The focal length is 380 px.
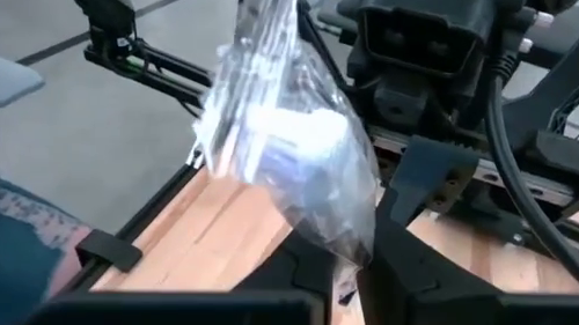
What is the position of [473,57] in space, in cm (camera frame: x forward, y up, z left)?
(14.0, 4.1, -7.1)

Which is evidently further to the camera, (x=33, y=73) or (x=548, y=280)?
(x=33, y=73)

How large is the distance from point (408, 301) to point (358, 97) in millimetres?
128

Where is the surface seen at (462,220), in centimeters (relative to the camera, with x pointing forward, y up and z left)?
(50.7, -8.0, -24.0)

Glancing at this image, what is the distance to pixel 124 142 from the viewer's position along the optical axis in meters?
1.704

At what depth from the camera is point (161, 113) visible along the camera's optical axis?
6.170 feet

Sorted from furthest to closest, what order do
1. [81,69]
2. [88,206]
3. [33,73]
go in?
[81,69], [88,206], [33,73]

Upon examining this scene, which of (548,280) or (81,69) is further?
(81,69)

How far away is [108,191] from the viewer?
1.499 metres

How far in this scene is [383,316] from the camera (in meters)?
0.074

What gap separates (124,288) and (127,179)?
4.212ft

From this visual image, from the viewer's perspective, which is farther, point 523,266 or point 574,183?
point 523,266

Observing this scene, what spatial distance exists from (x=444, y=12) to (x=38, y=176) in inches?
67.51

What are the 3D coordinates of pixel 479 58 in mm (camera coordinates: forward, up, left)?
(140, 40, -74)

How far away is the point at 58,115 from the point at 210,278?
5.640 feet

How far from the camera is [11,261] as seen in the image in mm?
573

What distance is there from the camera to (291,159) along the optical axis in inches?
2.99

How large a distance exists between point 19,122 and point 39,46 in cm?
70.0

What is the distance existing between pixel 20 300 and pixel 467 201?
25.17 inches

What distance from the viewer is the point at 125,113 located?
1.846 m

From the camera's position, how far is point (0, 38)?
215.8 cm

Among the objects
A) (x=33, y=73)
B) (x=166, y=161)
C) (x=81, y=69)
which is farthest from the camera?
(x=81, y=69)

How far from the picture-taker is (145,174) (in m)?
1.592
